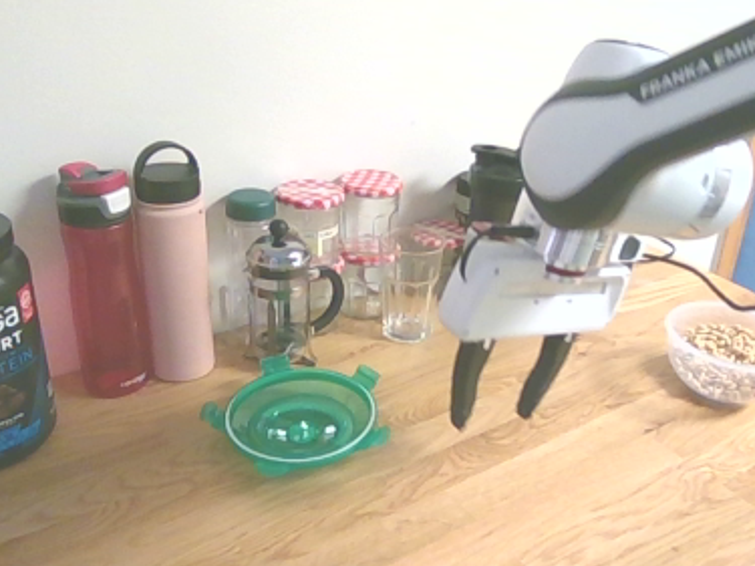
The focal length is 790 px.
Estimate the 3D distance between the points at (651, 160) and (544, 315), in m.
0.24
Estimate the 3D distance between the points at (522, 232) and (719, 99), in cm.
23.3
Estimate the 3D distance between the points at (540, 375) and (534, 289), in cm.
11.8
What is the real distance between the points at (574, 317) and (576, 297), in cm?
2.1
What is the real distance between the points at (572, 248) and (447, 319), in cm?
11.6
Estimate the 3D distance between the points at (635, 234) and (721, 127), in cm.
12.0
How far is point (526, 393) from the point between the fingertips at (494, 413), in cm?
4.3
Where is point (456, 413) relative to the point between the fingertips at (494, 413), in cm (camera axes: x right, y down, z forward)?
-3.7, -0.5, -2.9
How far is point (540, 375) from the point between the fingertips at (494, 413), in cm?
5.7
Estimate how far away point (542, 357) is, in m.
0.75
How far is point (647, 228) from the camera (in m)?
0.54
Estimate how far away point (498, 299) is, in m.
0.65
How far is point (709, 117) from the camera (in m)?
0.44
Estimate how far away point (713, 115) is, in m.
0.44
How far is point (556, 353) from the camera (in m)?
0.74
